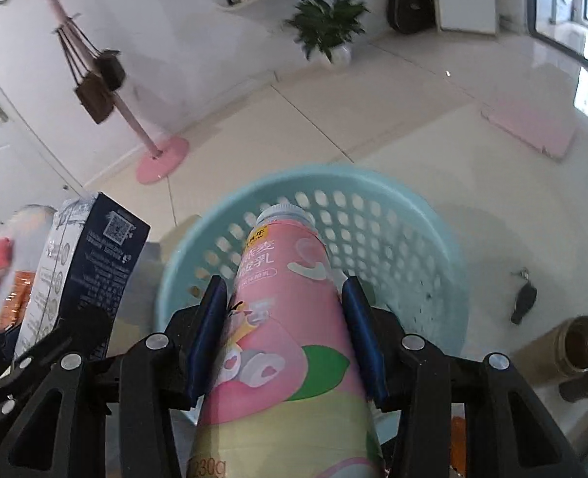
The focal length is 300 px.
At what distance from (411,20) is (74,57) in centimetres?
214.4

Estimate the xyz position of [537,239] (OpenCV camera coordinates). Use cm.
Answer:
(44.0, 1.3, 41.2)

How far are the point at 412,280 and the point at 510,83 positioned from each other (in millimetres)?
1669

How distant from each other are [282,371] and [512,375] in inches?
2.49

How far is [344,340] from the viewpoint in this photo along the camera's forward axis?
90mm

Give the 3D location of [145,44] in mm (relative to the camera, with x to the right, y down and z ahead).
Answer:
(-826, -1057, 1256)

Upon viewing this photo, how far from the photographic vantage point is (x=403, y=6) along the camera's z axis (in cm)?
151.6

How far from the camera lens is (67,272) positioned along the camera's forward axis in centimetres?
10.7

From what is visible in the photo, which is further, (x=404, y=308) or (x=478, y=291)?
(x=478, y=291)

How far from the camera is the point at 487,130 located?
0.572 m

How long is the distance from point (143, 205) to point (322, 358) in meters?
1.594

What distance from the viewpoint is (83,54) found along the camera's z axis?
0.956 m

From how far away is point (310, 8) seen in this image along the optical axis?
1.275 metres

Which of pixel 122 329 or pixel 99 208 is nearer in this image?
pixel 99 208

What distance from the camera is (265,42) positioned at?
1532 millimetres

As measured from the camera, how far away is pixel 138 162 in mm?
1687

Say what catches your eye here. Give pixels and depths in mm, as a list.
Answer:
- bottle [288, 335]: 84 mm
- basket [389, 208]: 269 mm

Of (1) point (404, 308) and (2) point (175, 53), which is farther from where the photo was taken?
(2) point (175, 53)
